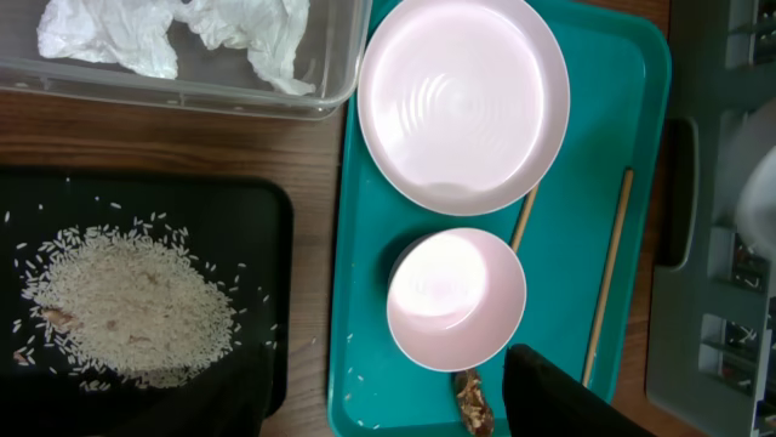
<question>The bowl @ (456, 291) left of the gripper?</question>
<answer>No</answer>
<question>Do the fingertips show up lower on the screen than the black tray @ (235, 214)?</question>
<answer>Yes.</answer>
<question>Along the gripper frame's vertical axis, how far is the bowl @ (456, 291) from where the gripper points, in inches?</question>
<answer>It's 5.7 inches down.</answer>
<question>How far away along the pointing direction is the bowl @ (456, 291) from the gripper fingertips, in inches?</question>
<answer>The bowl @ (456, 291) is 8.8 inches ahead.</answer>
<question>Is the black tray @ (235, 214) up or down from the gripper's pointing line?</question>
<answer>The gripper should go down.</answer>
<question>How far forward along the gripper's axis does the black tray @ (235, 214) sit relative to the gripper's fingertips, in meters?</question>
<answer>Approx. 0.209 meters.</answer>
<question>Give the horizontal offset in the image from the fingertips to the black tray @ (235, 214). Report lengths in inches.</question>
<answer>Best guess: 4.7 inches to the left.</answer>
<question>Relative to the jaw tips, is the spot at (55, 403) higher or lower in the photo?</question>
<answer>The spot at (55, 403) is lower in the photo.</answer>
